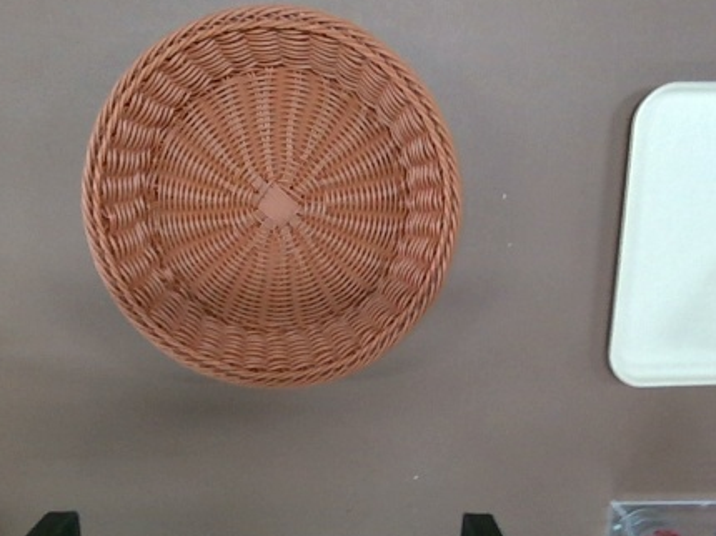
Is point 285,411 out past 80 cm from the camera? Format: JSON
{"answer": false}
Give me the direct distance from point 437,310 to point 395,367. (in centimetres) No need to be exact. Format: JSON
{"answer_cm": 6}
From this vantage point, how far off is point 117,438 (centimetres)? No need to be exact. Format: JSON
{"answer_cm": 58}
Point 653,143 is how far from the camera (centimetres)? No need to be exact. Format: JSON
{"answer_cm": 57}
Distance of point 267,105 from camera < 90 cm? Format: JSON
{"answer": true}
